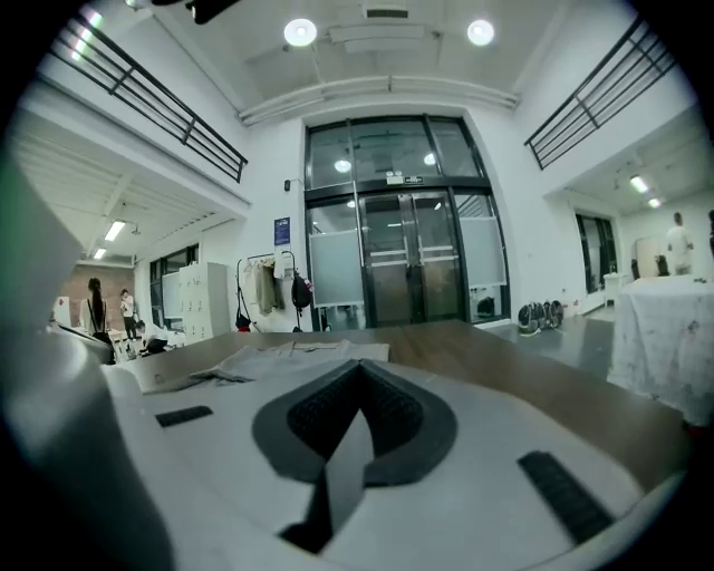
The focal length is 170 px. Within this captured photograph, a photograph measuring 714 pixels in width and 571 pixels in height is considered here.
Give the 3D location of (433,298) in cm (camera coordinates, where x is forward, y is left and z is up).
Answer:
(256.9, -118.5, -31.4)

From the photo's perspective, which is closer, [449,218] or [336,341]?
[336,341]

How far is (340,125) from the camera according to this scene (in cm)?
285.6

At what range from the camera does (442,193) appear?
2.576 metres

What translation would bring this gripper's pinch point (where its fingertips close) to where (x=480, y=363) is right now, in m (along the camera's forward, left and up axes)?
(0.197, -0.275, -0.134)

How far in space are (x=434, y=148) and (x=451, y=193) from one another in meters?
1.078

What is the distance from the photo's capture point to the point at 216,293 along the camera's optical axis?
2.337 meters

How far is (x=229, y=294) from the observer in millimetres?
2579

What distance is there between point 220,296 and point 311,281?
5.419 feet

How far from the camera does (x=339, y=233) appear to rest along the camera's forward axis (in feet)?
9.096

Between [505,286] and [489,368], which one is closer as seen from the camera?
[489,368]

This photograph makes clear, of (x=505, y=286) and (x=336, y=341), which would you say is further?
(x=505, y=286)

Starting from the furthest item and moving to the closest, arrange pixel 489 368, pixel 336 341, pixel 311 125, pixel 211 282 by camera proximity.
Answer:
pixel 311 125
pixel 211 282
pixel 336 341
pixel 489 368

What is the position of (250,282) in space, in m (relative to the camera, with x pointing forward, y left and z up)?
(2.091, 1.511, -0.054)

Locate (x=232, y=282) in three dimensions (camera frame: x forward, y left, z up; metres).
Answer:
(2.577, 2.257, -0.069)

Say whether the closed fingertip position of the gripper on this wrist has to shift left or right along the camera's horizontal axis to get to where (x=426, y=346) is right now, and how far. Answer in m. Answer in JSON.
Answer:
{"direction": "right", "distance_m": 0.205}

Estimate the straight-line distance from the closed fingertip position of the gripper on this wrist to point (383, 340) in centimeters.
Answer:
48.6

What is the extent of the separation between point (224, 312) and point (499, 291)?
4.932 m

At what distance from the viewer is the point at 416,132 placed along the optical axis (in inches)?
107.29

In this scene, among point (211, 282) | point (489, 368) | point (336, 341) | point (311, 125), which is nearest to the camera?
point (489, 368)

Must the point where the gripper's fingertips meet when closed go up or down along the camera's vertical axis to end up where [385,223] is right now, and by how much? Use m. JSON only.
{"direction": "up", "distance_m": 0.960}

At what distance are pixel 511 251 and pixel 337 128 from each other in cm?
413.9

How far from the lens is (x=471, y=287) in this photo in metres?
2.535

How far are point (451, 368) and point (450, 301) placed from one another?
257.3 cm

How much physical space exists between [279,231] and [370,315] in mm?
1991

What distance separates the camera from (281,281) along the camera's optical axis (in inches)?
97.81

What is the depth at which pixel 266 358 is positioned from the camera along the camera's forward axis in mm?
425
